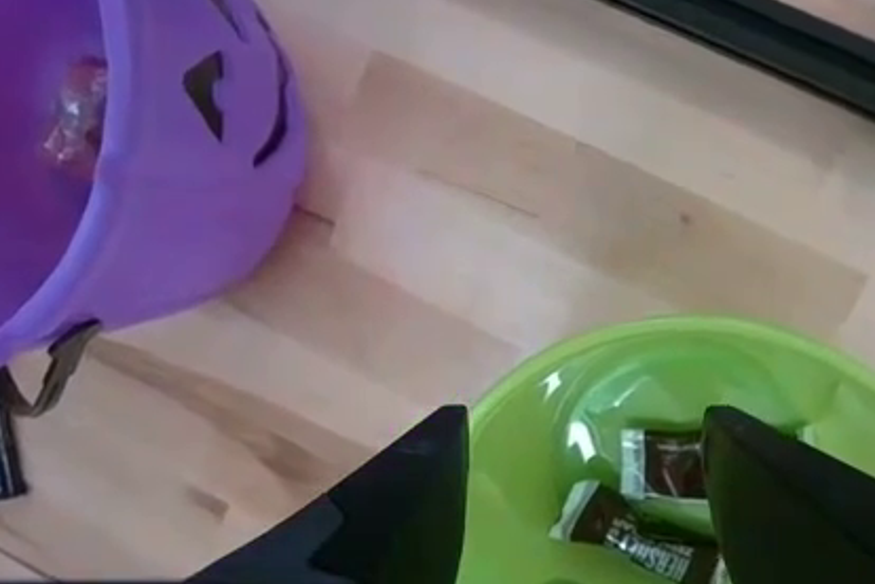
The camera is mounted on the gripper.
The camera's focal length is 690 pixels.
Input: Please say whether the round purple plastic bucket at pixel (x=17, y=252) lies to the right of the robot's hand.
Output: No
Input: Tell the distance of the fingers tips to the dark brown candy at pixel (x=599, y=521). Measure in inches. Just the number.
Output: 6.9
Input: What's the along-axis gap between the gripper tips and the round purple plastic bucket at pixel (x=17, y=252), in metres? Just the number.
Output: 0.181
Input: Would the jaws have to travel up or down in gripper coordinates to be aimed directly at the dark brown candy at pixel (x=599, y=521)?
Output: down
